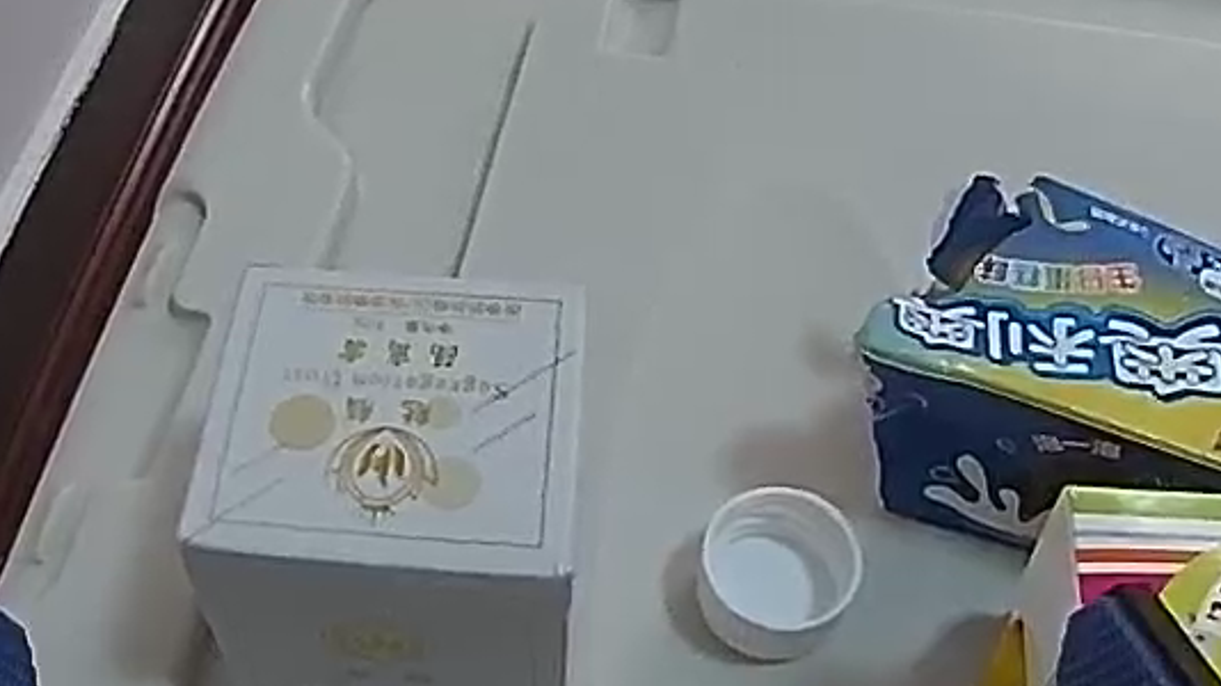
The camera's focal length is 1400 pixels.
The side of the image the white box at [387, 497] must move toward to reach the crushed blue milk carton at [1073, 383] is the right.
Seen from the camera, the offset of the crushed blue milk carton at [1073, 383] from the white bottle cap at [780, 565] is 5.2 centimetres right, 3.9 centimetres up and 2.4 centimetres back.
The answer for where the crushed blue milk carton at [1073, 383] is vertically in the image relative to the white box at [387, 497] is up.
